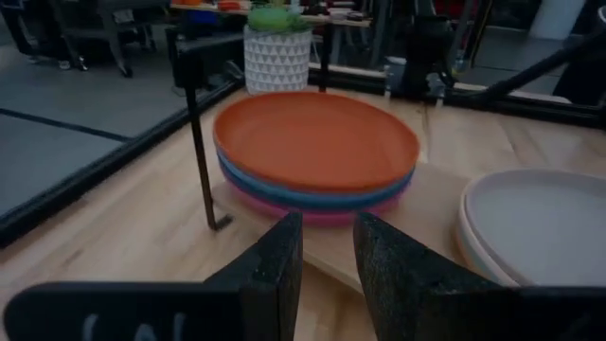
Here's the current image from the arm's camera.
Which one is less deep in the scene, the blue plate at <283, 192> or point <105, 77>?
blue plate at <283, 192>
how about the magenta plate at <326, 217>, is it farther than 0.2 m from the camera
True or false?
true
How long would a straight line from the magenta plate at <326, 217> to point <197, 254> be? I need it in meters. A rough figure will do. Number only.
0.13
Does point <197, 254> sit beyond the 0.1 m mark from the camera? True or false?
true
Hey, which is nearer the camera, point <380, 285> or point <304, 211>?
point <380, 285>
